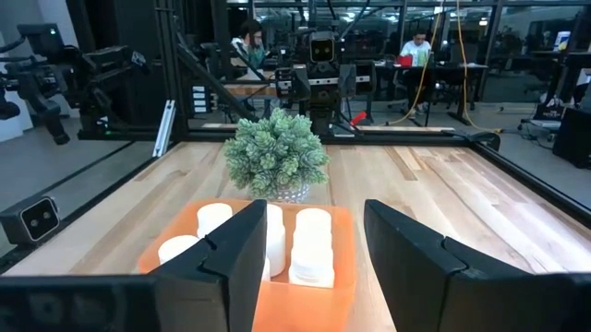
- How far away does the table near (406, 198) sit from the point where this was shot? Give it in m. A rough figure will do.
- About 0.50 metres.
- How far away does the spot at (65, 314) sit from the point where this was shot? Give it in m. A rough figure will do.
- About 0.03 metres.
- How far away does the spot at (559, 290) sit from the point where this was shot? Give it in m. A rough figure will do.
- About 0.04 metres.
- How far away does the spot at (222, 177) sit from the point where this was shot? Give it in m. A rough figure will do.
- About 0.57 metres.
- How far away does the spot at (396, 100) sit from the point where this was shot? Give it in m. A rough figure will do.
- About 3.77 metres.
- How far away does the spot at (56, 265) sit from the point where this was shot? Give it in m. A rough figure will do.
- About 0.35 metres.
